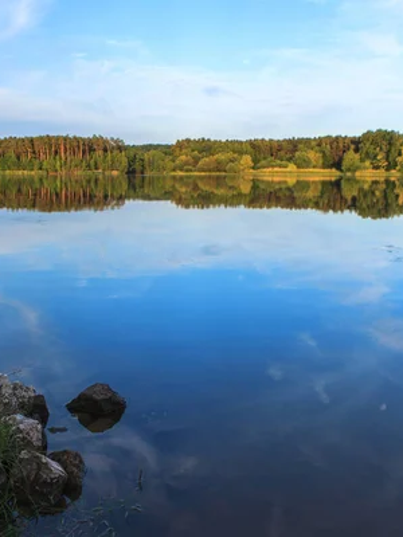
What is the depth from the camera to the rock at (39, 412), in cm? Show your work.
Edge pixels: (43, 394), (43, 426)
Actual span across the view ≈ 36.3 cm
Span in the image = 426 − 394 = 32 px
Focal length ≈ 550 px
Depth = focal length × actual span / span in the image = 550 × 36.3 / 32 = 623.9 cm
